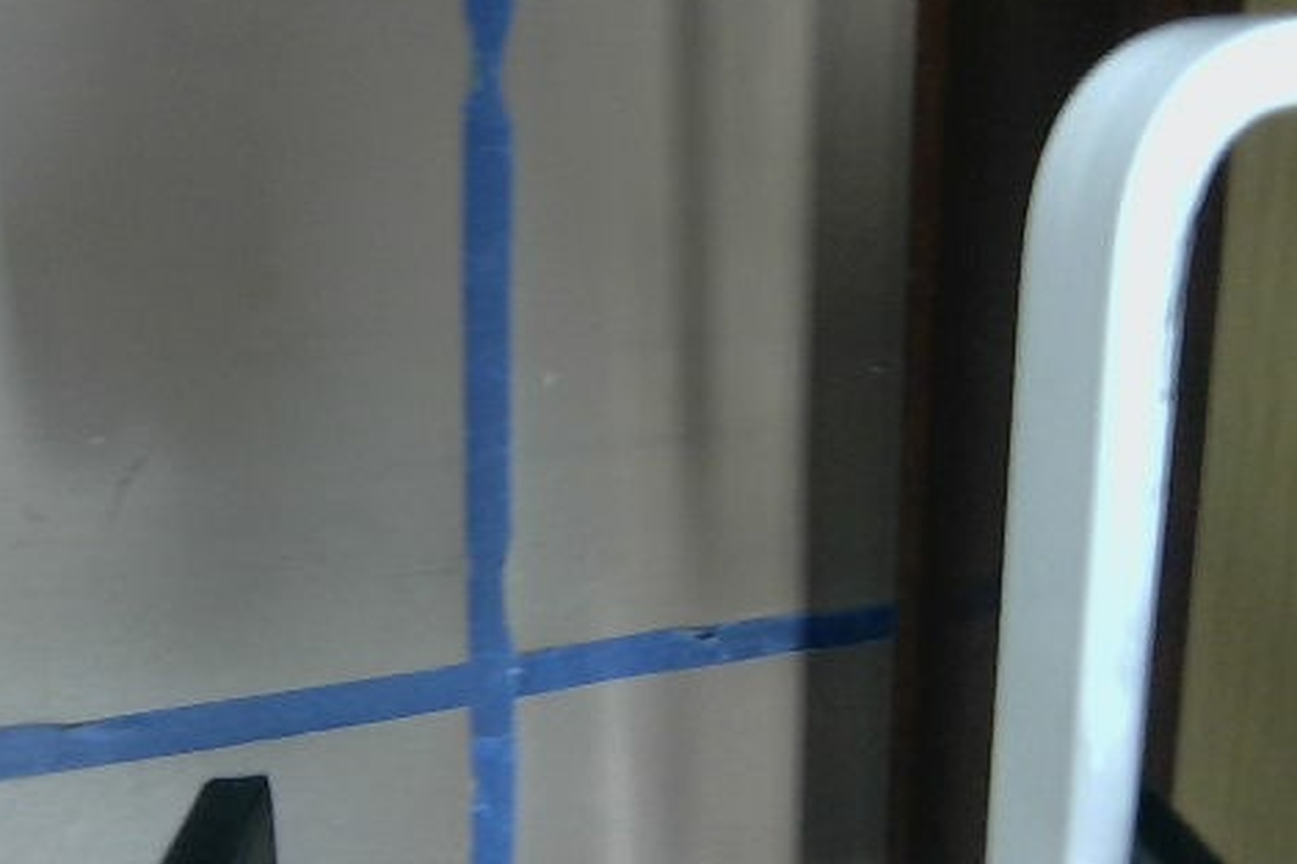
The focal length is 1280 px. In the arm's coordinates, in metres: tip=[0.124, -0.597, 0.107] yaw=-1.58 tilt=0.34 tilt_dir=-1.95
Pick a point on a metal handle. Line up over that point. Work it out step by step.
Metal handle: pixel (1102, 501)
Where the gripper would land: (442, 502)
Gap right in the picture ≈ 0.048 m
Gap up in the picture ≈ 0.040 m
Picture right, in the arm's axes = (cos(yaw), sin(yaw)) = (cos(-1.58), sin(-1.58)) = (-0.009, -1.000)
Picture up, in the arm's axes = (-sin(yaw), cos(yaw)) = (1.000, -0.009)
Move = gap right × picture right + gap up × picture up = 0.048 × (-0.009, -1.000) + 0.040 × (1.000, -0.009) = (0.040, -0.048) m
New position = tip + move = (0.124, -0.597) + (0.040, -0.048) = (0.164, -0.645) m
Length of the move = √(0.040² + (-0.048)²) = 0.062 m
Lined up already (within 0.02 m)? 0.062 ≥ 0.02, so no
